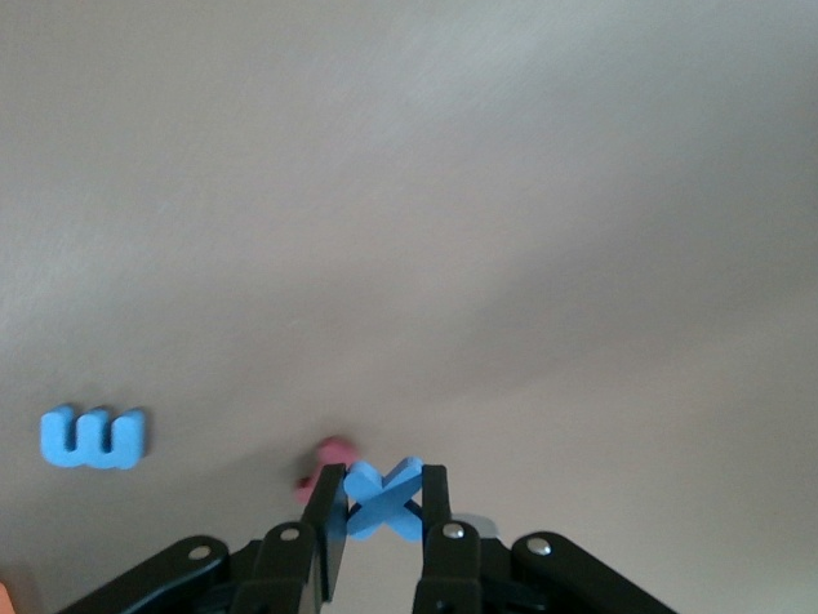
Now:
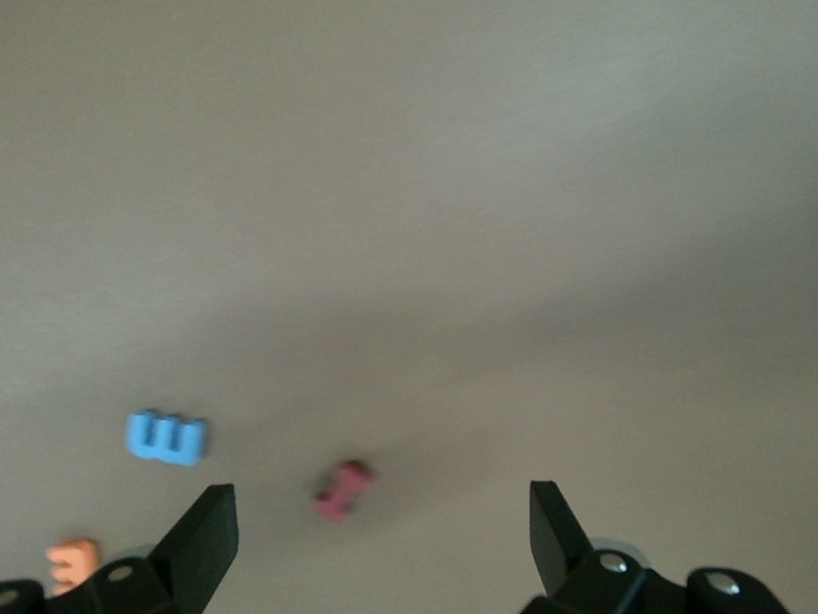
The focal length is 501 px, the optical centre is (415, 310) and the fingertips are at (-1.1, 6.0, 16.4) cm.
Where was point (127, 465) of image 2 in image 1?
[45, 478]
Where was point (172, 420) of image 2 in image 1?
[99, 414]
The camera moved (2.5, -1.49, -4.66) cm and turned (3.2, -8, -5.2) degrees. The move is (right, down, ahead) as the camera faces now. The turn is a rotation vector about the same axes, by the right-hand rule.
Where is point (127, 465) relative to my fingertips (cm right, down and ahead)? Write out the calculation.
Match in image 1: (45, 478)
Lens distortion: small
With the camera's turn undone = (45, 478) rotated by (-3.2, 8, 5.2) degrees = (125, 464)
Parallax in x = 125 - 127 = -2 px, too small to triangulate
Depth by eye ≈ 27.6 cm
Right of the camera ≈ -16.1 cm
Down from the camera ≈ 8.6 cm
From the fingertips = (right, down, depth) - fingertips = (-16.1, 8.6, 27.6) - (-1.1, 6.0, 16.4) = (-15.0, 2.6, 11.2) cm
Would closing now pinch that exact spot? no
